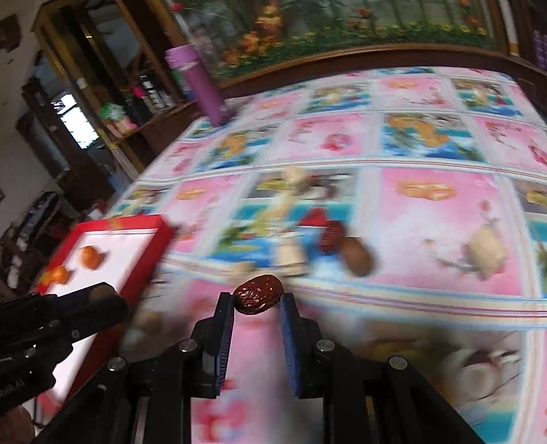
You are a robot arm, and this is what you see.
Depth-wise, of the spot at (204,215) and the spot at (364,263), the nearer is the spot at (364,263).
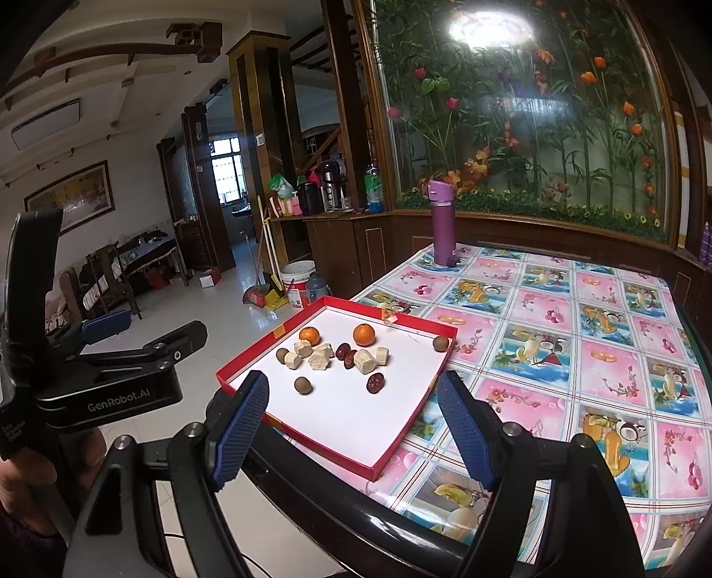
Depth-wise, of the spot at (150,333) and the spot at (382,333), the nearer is the spot at (382,333).
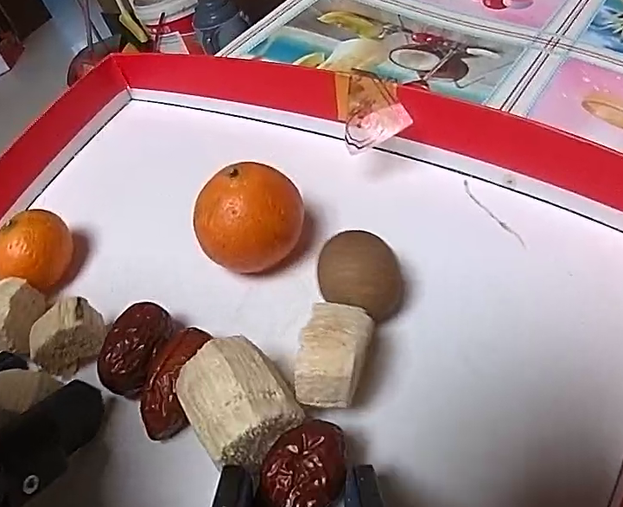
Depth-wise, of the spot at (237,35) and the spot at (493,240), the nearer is the spot at (493,240).
